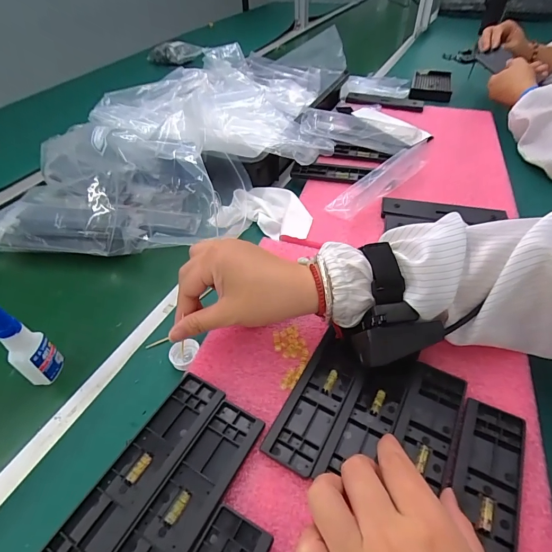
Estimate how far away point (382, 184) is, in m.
0.520
